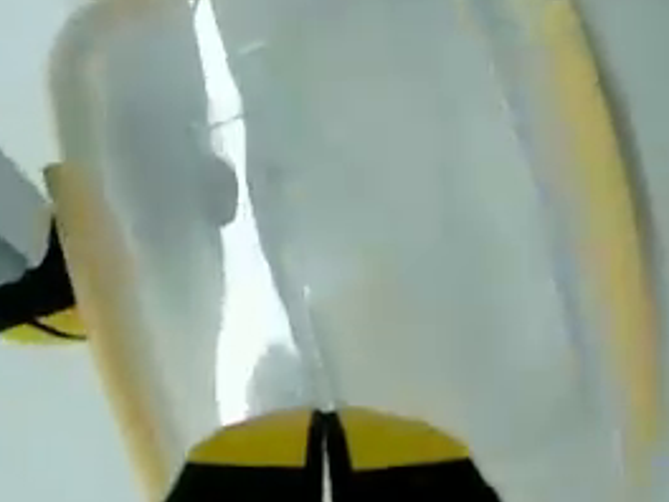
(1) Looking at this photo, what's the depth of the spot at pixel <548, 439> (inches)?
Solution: Around 7.7 inches.
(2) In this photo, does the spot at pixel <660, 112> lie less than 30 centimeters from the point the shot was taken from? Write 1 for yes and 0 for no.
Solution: 1
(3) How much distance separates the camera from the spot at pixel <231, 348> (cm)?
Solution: Depth: 21.7 centimeters.
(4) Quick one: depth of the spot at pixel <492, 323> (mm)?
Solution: Looks like 194 millimeters.
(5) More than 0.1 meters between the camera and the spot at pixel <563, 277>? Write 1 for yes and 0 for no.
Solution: 1
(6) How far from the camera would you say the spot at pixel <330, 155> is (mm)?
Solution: Close to 196 millimeters.
